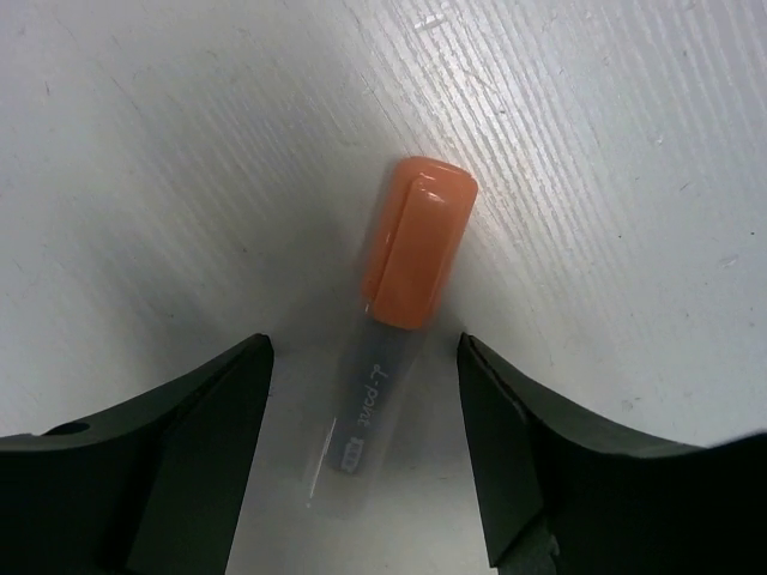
Q: Which way to the orange-capped marker near (408, 256) from the tool tip, left or right? Answer in a sentence.
A: Measured against the claw, the orange-capped marker near (408, 256) lies right.
